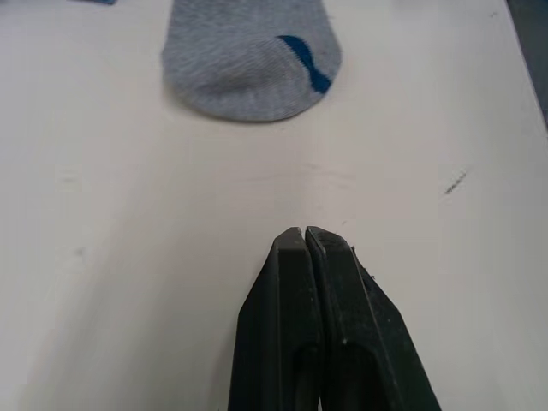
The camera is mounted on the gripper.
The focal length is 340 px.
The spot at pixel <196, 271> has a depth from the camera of 104 millimeters.
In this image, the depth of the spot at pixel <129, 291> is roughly 102 millimeters.
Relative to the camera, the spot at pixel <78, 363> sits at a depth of 92 millimeters.
